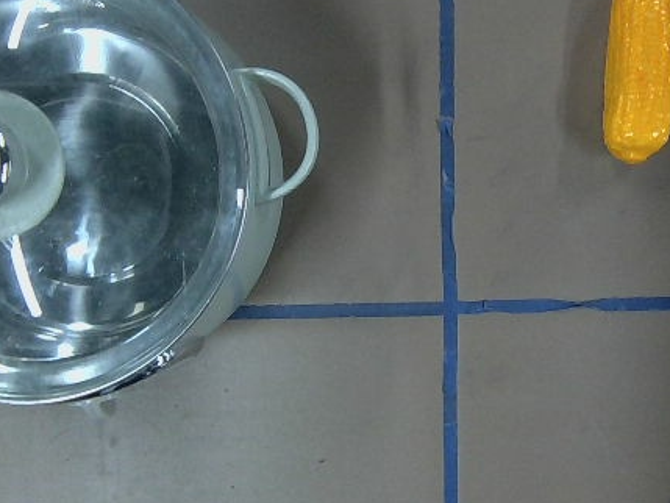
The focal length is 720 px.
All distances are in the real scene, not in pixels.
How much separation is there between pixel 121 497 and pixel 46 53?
30.8cm

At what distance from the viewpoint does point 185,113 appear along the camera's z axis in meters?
0.460

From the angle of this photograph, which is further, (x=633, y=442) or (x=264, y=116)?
(x=633, y=442)

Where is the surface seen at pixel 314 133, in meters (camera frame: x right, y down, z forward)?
(-0.011, -0.064, 0.394)

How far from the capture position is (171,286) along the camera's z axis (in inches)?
17.49

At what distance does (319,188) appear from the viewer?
0.511 metres

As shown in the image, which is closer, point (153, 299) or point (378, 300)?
point (153, 299)

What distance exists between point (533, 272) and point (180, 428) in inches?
10.87

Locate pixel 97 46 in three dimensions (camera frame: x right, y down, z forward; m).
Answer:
(-0.141, -0.123, 0.445)

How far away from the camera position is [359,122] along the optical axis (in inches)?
19.92

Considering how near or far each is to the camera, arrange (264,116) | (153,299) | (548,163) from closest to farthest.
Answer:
(264,116) < (153,299) < (548,163)

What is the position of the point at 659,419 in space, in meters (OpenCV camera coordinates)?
(0.235, 0.122, 0.505)

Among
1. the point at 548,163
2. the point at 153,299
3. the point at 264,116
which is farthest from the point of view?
the point at 548,163

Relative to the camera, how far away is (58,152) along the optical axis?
14.02 inches

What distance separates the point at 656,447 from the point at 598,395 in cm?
5.8

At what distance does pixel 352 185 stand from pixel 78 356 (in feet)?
0.693

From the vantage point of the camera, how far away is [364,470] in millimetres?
521

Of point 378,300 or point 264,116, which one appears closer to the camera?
point 264,116

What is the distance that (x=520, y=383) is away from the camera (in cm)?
51.0

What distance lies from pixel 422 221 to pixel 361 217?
0.141 ft

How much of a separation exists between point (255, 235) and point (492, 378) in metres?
0.215

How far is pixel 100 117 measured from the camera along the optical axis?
1.503ft

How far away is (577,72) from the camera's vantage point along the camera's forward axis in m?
0.495
